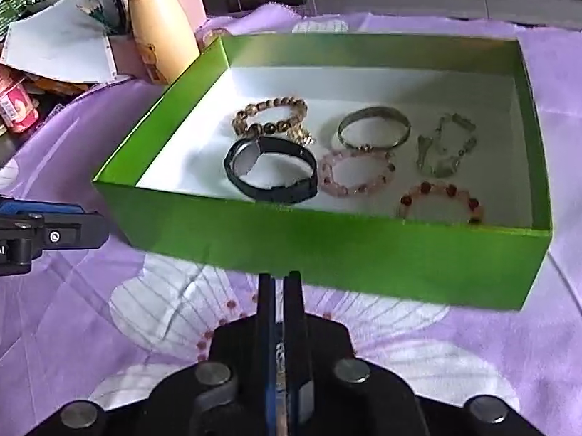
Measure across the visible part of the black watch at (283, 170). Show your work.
Actual size ~ 7.4 cm
Edges: (223, 163), (317, 175)
Size in the image = sqrt((317 - 223)**2 + (175 - 163)**2) = 95 px
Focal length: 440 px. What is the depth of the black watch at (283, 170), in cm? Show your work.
Depth = focal length * actual size / size in the image = 440 * 7.4 / 95 = 34.3 cm
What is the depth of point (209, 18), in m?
0.644
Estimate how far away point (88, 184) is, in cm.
39.6
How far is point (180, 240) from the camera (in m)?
0.283
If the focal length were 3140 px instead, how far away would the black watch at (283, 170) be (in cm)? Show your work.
Depth = focal length * actual size / size in the image = 3140 * 7.4 / 95 = 244.6 cm
